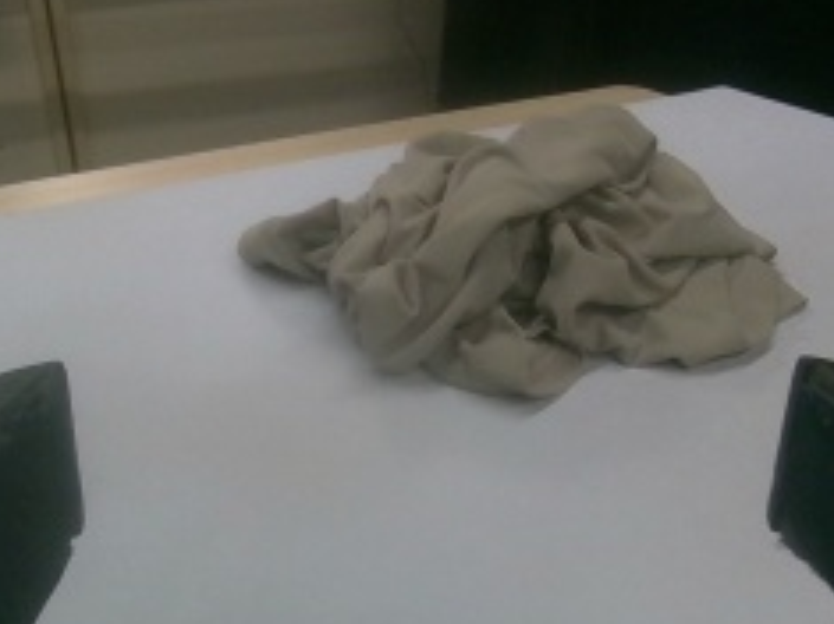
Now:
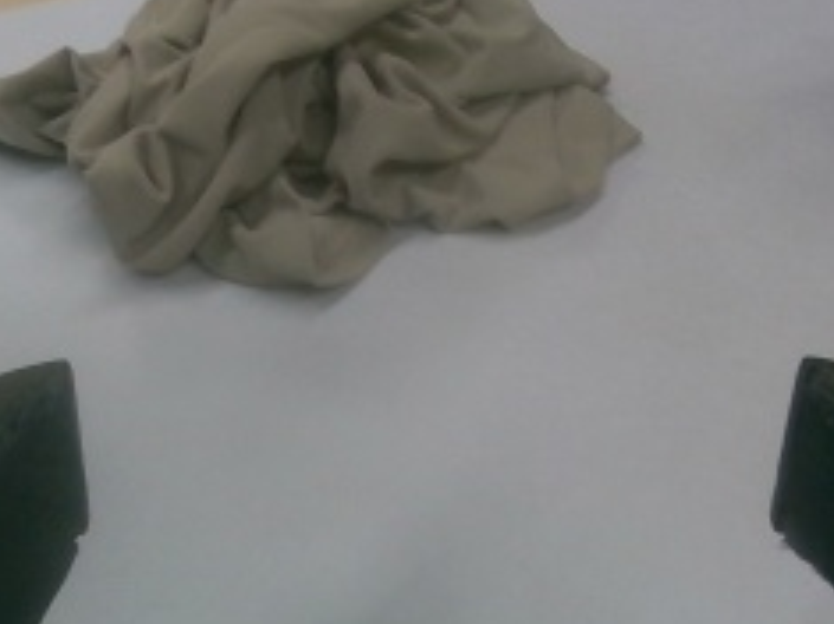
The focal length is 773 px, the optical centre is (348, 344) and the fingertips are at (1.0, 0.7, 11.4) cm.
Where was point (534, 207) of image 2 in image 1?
[711, 351]
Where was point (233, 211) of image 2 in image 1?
[459, 331]
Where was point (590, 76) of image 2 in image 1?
[760, 248]
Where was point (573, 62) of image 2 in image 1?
[744, 236]
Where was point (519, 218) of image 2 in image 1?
[698, 359]
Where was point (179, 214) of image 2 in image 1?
[422, 327]
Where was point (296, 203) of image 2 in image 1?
[512, 328]
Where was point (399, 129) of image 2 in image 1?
[600, 277]
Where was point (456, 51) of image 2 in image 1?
[646, 220]
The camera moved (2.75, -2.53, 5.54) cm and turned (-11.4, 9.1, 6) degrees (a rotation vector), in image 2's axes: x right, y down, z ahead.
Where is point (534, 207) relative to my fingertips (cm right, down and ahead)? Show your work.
Match in image 1: (711, 351)
Lens distortion: small
Corrected for the turn = (711, 351) rotated by (11.4, -9.1, -6) degrees = (567, 169)
Shift in y = 169 − 207 = -38 px
Pixels from centre = 169 − 344 = -175 px
Depth = (focal length × move down − pixels from centre × move ahead) ÷ shift = (773 × (-2.53) − (-175) × 5.54) ÷ (-38) = (-1955.69 − (-969.5)) ÷ (-38) = -986.19 ÷ (-38) = 26.0 cm
Right of the camera = (x − centre x) × depth ÷ focal length = (534 − 348) × 26.0 ÷ 773 = 6.3 cm
Down from the camera = (y − centre y) × depth ÷ focal length = (207 − 344) × 26.0 ÷ 773 = -4.6 cm
From the fingertips = (right, down, depth) − fingertips = (6.3, -4.6, 26.0) − (1.0, 0.7, 11.4) = (5.3, -5.3, 14.6) cm
Would the fingertips close on that exact spot? no
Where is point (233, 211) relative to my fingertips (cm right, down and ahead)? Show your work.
Match in image 1: (459, 331)
Lens distortion: small
Corrected for the turn = (459, 331) rotated by (11.4, -9.1, -6) degrees = (326, 170)
Shift in x = 326 − 233 = 93 px
Pixels from centre = 326 − 348 = -22 px
Depth = (focal length × move right − pixels from centre × move ahead) ÷ shift = (773 × 2.75 − (-22) × 5.54) ÷ 93 = (2125.75 − (-121.88)) ÷ 93 = 2247.63 ÷ 93 = 24.2 cm
Right of the camera = (x − centre x) × depth ÷ focal length = (233 − 348) × 24.2 ÷ 773 = -3.6 cm
Down from the camera = (y − centre y) × depth ÷ focal length = (211 − 344) × 24.2 ÷ 773 = -4.2 cm
From the fingertips = (right, down, depth) − fingertips = (-3.6, -4.2, 24.2) − (1.0, 0.7, 11.4) = (-4.6, -4.9, 12.8) cm
Would the fingertips close on that exact spot? no
